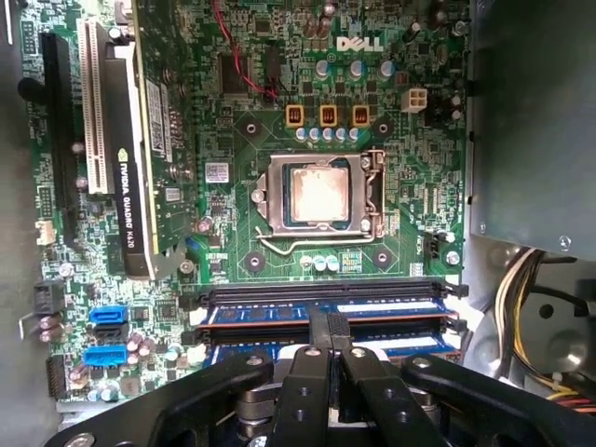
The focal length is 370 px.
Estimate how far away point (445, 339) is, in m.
0.207
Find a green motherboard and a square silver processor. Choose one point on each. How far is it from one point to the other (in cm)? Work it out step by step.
Green motherboard: pixel (313, 168), depth ≈ 20.5 cm
Square silver processor: pixel (319, 188), depth ≈ 20.6 cm
Offset in the image plane ≈ 1.2 cm
Depth offset = 20.6 - 20.5 = 0.1 cm
Distance = sqrt(offset in the image plane^2 + depth offset^2) = sqrt(1.2^2 + 0.1^2) = 1.2 cm
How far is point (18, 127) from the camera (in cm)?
18.9
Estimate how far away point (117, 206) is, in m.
0.138
